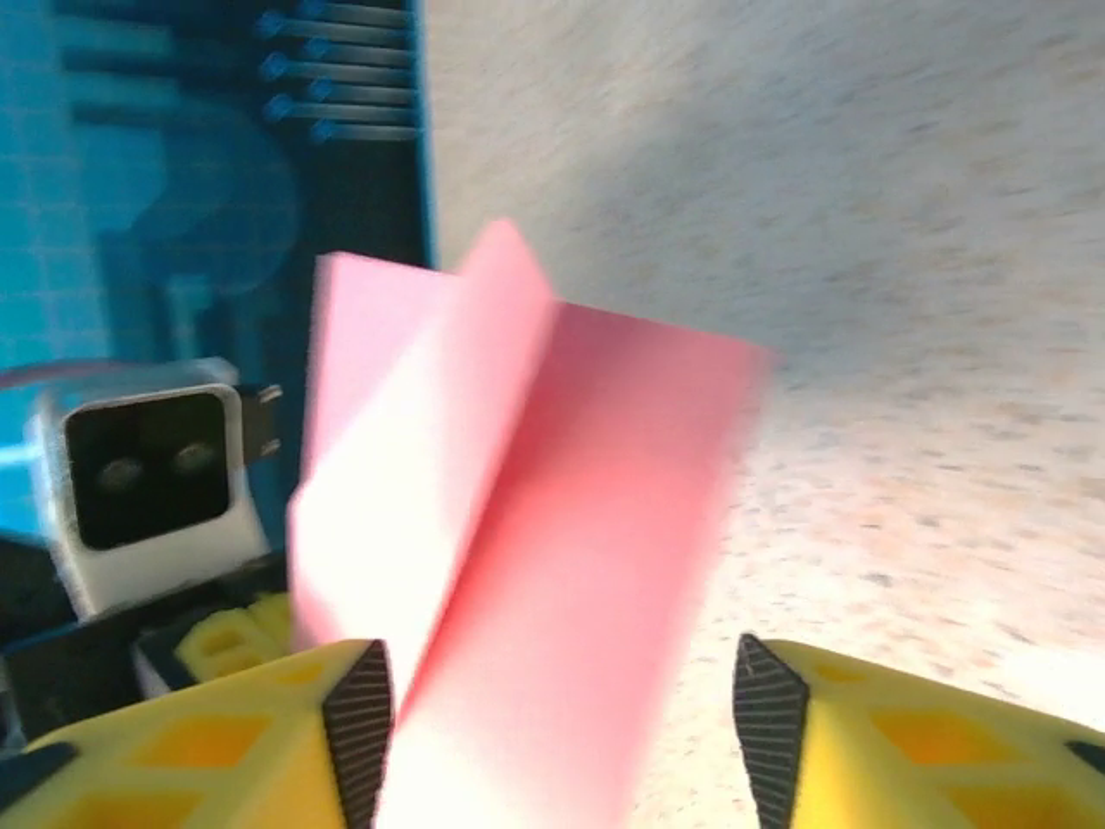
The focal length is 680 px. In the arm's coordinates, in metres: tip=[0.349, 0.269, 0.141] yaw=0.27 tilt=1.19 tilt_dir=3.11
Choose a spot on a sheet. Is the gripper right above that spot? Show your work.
Sheet: pixel (520, 501)
Where the gripper would land: right of the image
Offset right in the image ≈ -0.024 m
Offset up in the image ≈ 0.017 m
Image right, in the arm's axes = (cos(yaw), sin(yaw)) = (cos(0.27), sin(0.27)) = (0.964, 0.267)
Image up, in the arm's axes = (-sin(yaw), cos(yaw)) = (-0.267, 0.964)
Move = offset right * image right + offset up * image up = -0.024 * (0.964, 0.267) + 0.017 * (-0.267, 0.964) = (-0.028, 0.010) m
Goal = tip + move = (0.349, 0.269) + (-0.028, 0.010) = (0.321, 0.279) m
Length of the move = sqrt((-0.028)^2 + 0.010^2) = 0.030 m
Lined up (within 0.02 m)? 0.030 >= 0.02, so no
